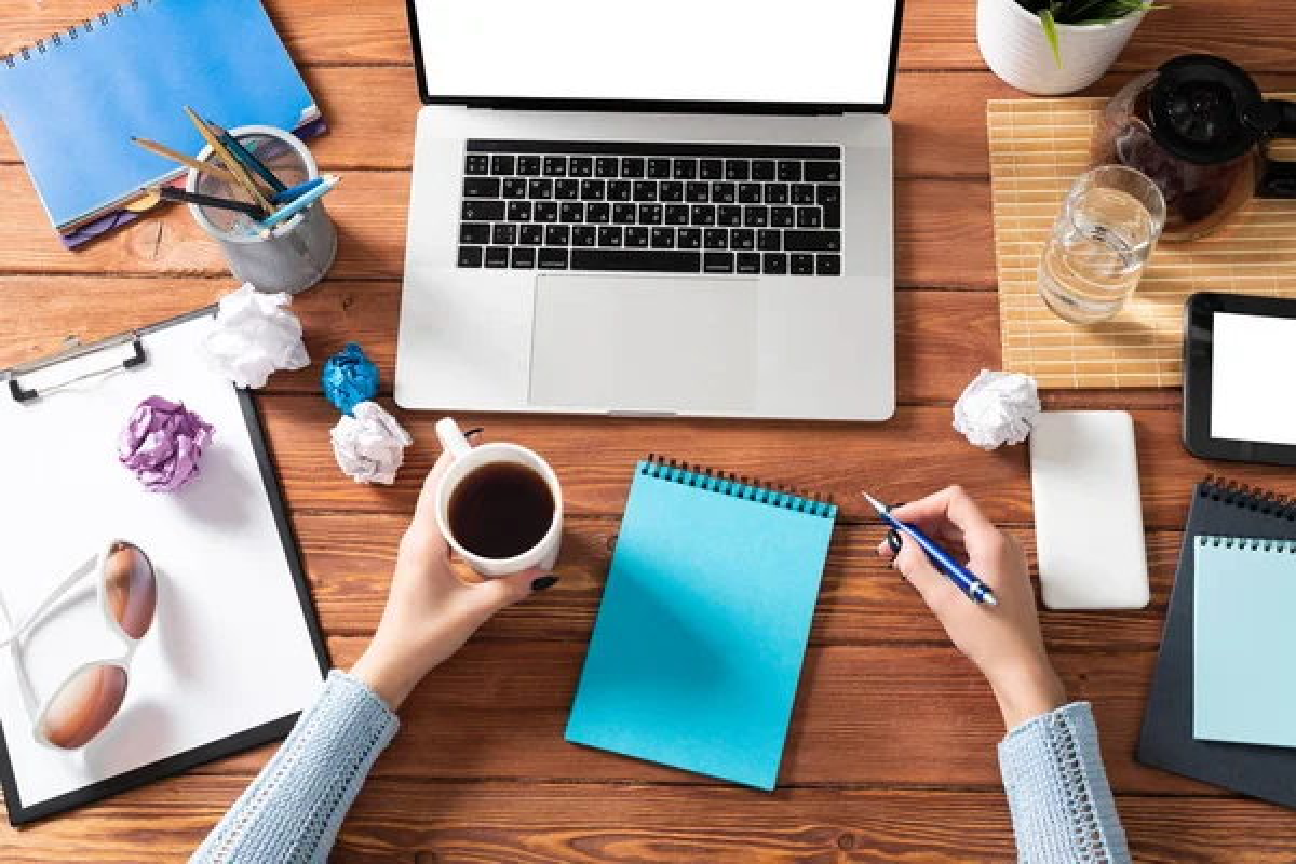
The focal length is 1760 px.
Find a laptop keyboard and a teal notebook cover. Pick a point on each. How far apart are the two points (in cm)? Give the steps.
Laptop keyboard: at (653, 206), depth ≈ 121.5 cm
Teal notebook cover: at (705, 625), depth ≈ 114.3 cm
Difference in the image plane ≈ 28.4 cm
Depth difference = 121.5 - 114.3 = 7.2 cm
Distance = sqrt(difference in the image plane^2 + depth difference^2) = sqrt(28.4^2 + 7.2^2) = 29.3 cm
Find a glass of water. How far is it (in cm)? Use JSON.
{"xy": [1100, 245], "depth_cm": 118.5}
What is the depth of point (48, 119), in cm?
124.7
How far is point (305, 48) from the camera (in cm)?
127.6
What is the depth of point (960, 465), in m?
1.179
